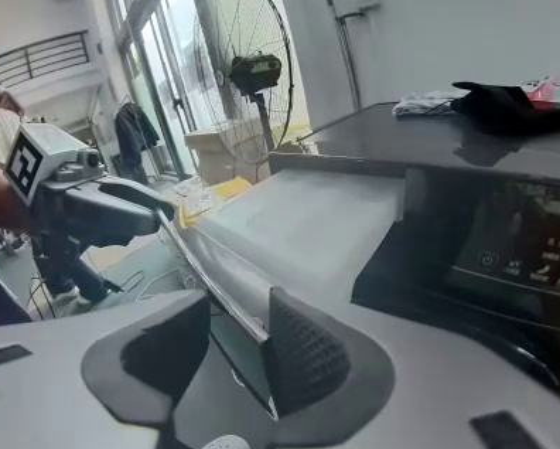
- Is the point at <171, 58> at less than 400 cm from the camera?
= Yep
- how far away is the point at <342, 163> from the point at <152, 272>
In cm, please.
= 144
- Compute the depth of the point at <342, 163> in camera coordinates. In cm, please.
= 25
